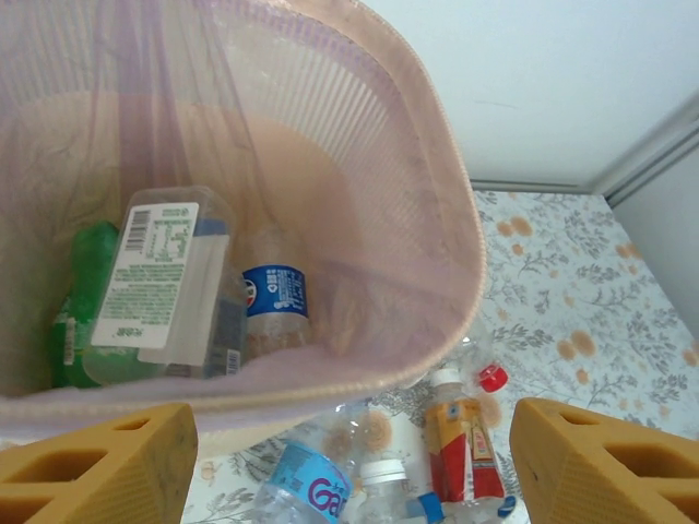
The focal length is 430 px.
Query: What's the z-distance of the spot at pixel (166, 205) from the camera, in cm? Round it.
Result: Roughly 28cm
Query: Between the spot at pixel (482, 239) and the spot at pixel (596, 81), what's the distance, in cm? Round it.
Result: Roughly 61cm
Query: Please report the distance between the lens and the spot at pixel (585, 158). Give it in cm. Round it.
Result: Roughly 82cm
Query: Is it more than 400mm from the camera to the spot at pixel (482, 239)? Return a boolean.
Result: False
